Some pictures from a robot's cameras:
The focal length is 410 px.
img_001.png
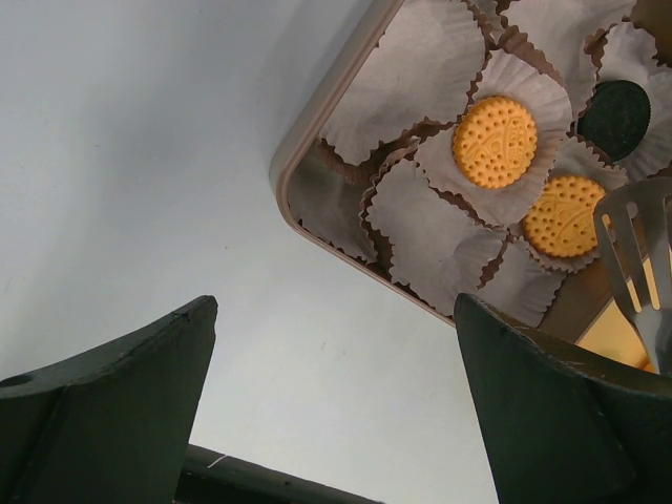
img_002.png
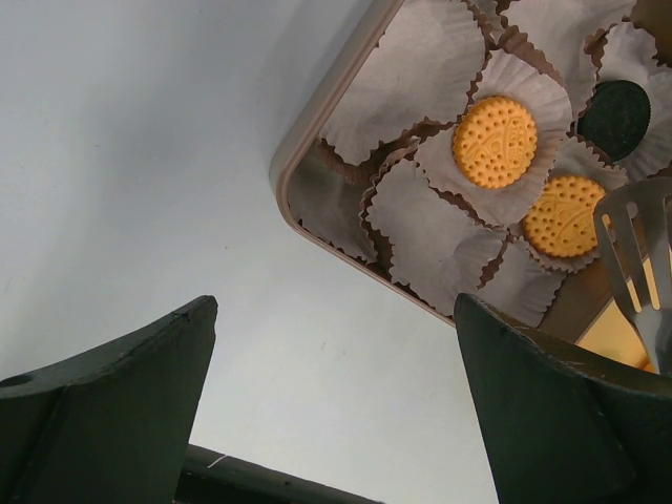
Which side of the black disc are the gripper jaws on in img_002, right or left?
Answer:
left
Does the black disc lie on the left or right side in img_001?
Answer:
right
